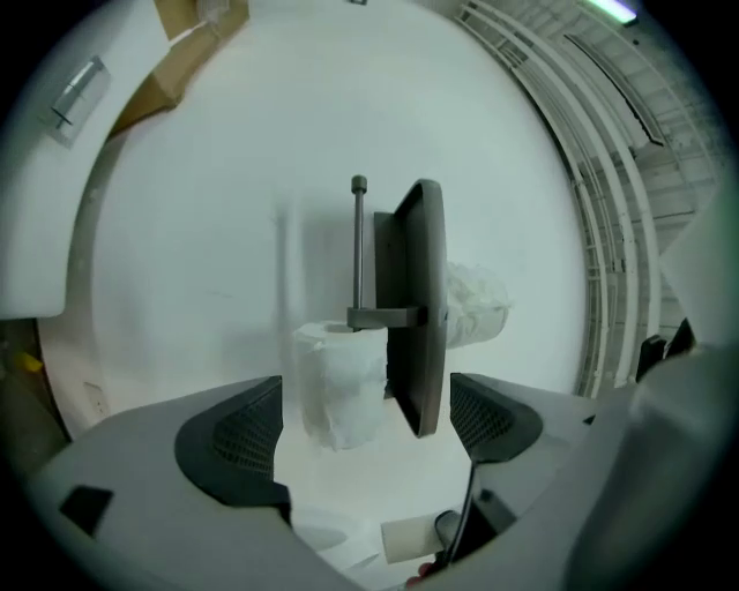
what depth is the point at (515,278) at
32 cm
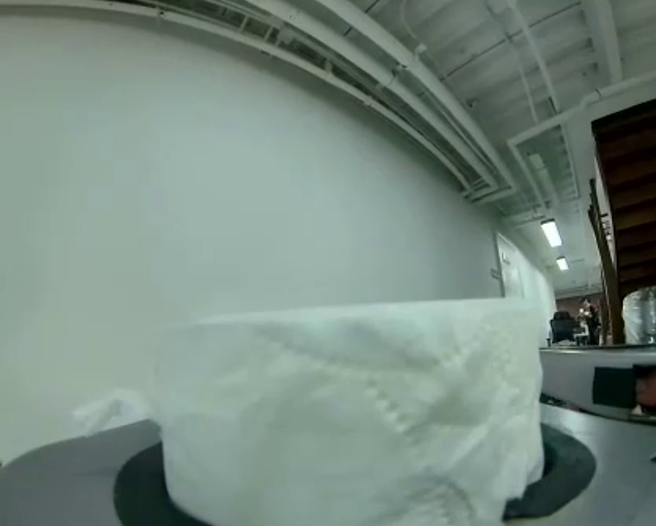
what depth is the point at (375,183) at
135 cm
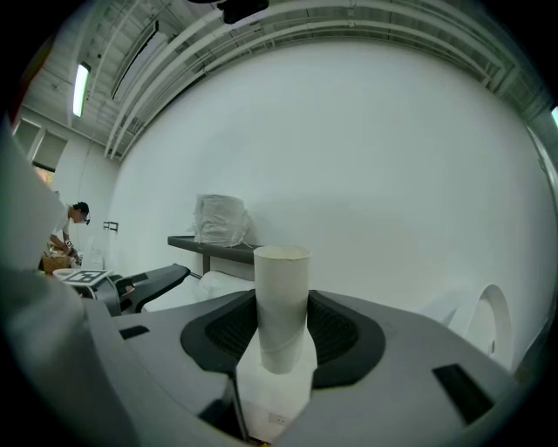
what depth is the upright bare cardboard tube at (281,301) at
9 cm
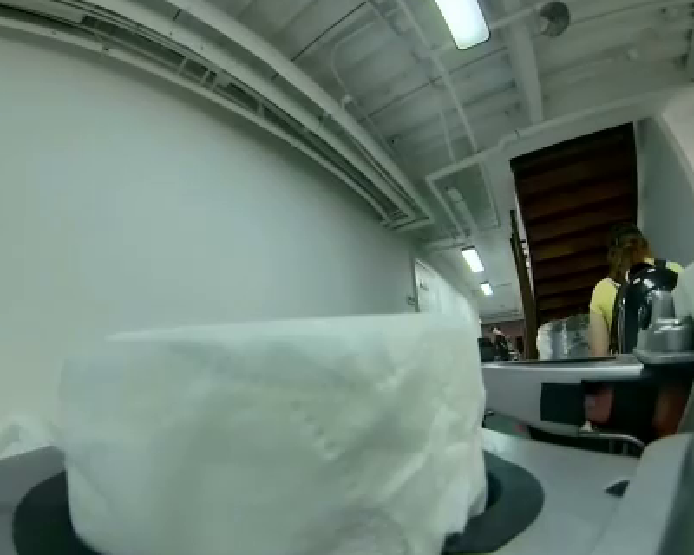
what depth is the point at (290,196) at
162 cm
